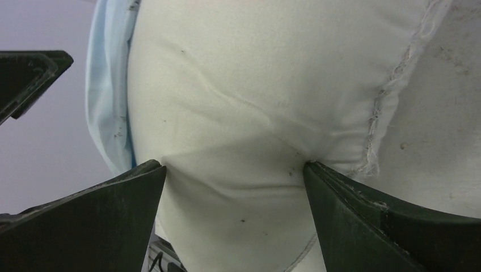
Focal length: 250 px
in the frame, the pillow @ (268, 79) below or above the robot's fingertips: Above.
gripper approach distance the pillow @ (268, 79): 18 mm.
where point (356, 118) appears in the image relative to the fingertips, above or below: Above.
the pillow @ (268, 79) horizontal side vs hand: Right.
